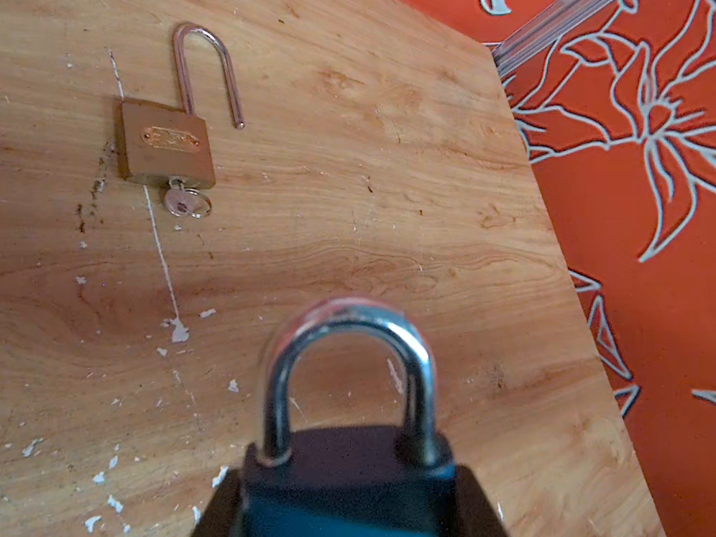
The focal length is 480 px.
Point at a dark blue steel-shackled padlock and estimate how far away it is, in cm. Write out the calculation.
Position in the image: (349, 490)
Edge pixels: (242, 474), (454, 474)
Size in pixels = 454 − 242 = 212 px
Actual size ≈ 3.6 cm
Depth = focal length × actual size / size in pixels = 480 × 3.6 / 212 = 8.2 cm
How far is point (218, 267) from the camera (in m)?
0.309
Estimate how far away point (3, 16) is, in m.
0.278
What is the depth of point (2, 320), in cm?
22.6
